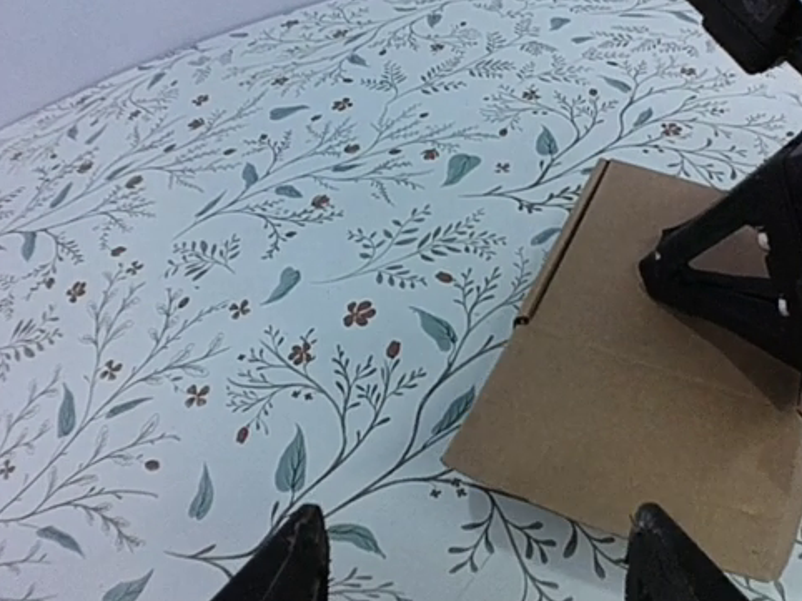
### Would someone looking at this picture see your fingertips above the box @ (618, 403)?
No.

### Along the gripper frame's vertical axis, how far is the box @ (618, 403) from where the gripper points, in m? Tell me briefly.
It's 0.036 m down.

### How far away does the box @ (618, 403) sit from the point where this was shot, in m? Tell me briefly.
Maybe 0.179 m.

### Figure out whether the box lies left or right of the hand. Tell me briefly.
right

